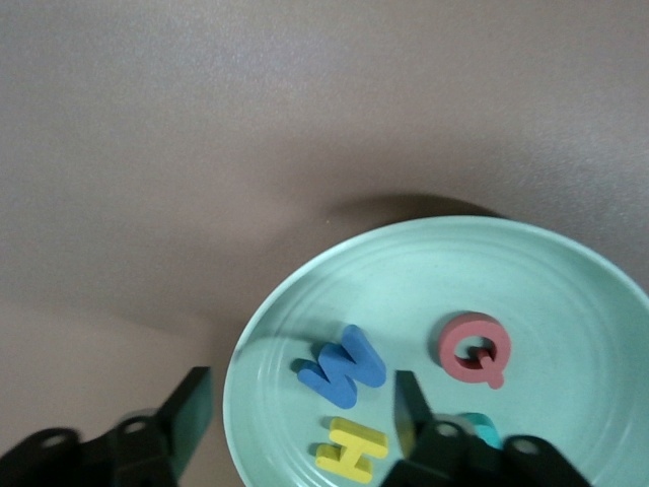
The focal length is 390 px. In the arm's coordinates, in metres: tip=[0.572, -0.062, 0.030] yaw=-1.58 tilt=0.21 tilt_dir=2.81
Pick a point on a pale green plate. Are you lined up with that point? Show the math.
Pale green plate: pixel (573, 315)
Where the gripper would land: (310, 357)
Offset right in the image: about 0.120 m
Offset up in the image: about 0.025 m
Image right, in the arm's axes = (cos(yaw), sin(yaw)) = (cos(-1.58), sin(-1.58)) = (-0.009, -1.000)
Image up, in the arm's axes = (-sin(yaw), cos(yaw)) = (1.000, -0.009)
Move = offset right * image right + offset up * image up = 0.120 * (-0.009, -1.000) + 0.025 * (1.000, -0.009) = (0.024, -0.120) m
Goal = tip + move = (0.572, -0.062) + (0.024, -0.120) = (0.596, -0.182) m
Distance to move = sqrt(0.024^2 + (-0.120)^2) = 0.122 m
Lined up (within 0.02 m)? 0.122 >= 0.02, so no
